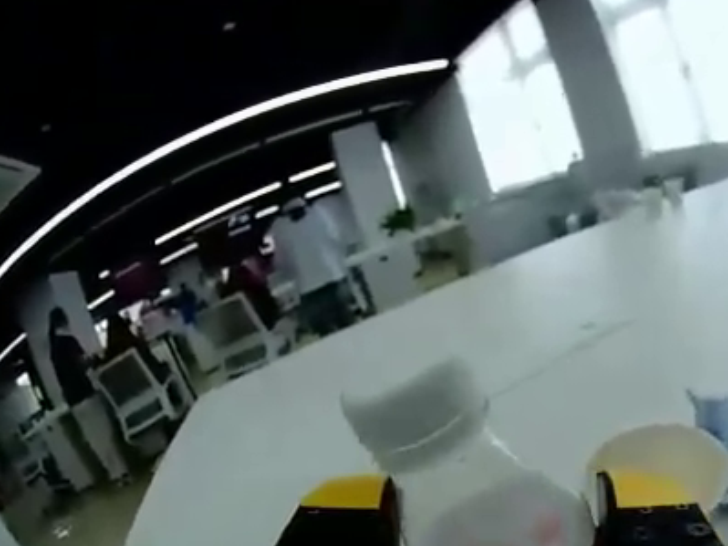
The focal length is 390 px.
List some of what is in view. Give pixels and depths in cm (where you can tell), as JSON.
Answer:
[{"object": "white table", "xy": [666, 316], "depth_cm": 36.5}, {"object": "clear plastic bottle", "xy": [484, 545]}, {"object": "paper cup", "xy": [659, 462], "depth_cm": 11.9}]

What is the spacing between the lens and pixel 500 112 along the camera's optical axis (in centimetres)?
374.1

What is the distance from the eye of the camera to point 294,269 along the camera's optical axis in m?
2.709

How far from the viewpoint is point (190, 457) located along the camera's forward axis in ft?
1.836

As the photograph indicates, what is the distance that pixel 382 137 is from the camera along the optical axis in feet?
19.294

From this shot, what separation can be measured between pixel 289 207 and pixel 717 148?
9.349ft

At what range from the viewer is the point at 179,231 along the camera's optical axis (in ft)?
18.037

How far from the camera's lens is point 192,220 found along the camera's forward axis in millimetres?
5513

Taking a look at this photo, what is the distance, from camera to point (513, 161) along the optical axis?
386.0 centimetres

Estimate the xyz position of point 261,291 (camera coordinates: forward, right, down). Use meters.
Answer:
(2.711, -0.740, 0.114)

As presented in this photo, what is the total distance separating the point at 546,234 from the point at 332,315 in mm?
1571

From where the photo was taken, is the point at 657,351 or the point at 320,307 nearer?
the point at 657,351

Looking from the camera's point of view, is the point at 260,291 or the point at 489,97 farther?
the point at 489,97

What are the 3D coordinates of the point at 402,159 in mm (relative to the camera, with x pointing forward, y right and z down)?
(6002, 538, -1796)

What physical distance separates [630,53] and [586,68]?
453 millimetres

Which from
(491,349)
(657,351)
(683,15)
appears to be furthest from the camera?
(683,15)

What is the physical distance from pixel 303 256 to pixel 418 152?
12.313 feet

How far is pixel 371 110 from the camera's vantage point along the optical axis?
5.466 m
